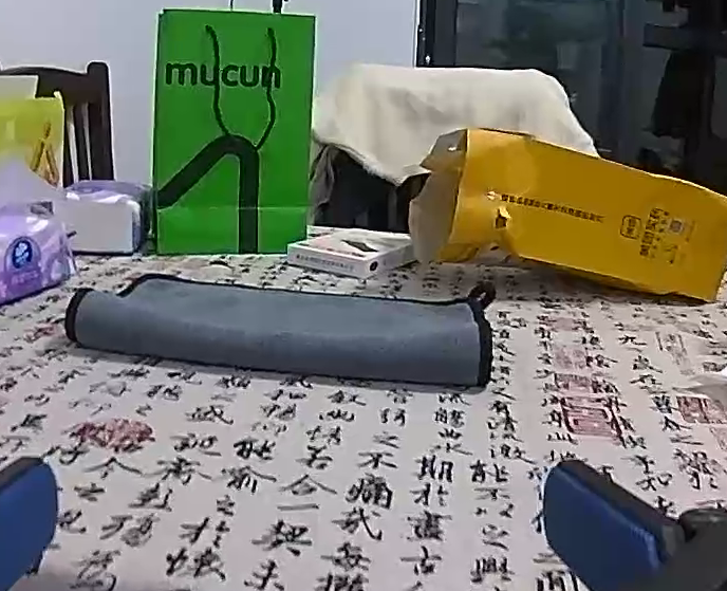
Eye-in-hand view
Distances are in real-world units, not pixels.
Measured point to point, the point at (x=385, y=575) and the point at (x=245, y=336) are 24.9 centimetres apart.
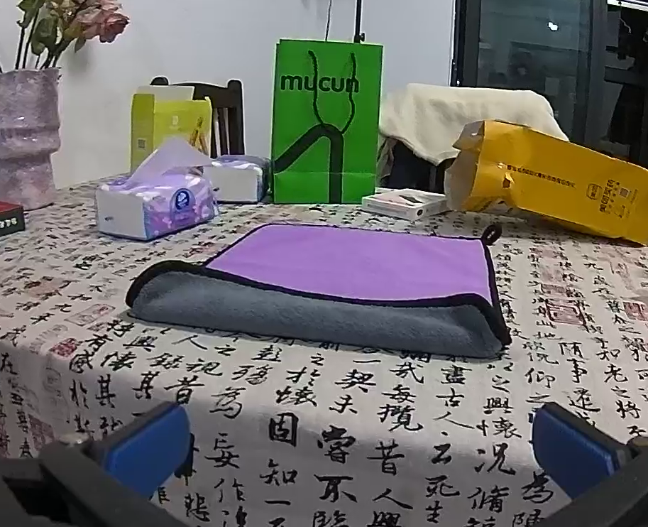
Measured point to point, the point at (x=483, y=473) and the point at (x=287, y=501) are 11.9 centimetres apart.
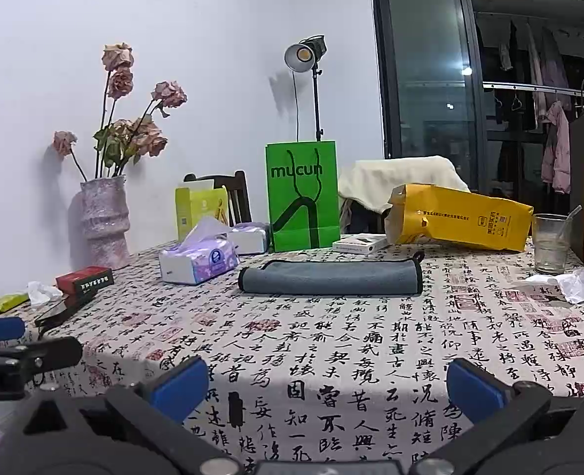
Measured point to point, the point at (x=519, y=42) and the point at (x=527, y=225) are 326.1 centimetres apart.
